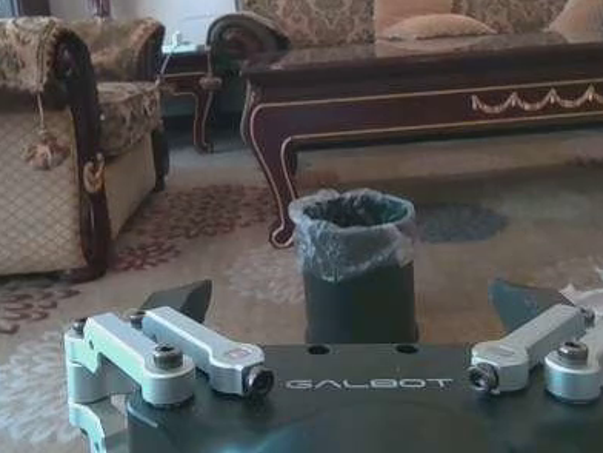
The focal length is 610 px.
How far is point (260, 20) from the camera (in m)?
2.853
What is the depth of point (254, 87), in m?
1.544
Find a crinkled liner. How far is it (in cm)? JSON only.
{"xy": [351, 233], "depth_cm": 106.7}
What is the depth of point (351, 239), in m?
1.071
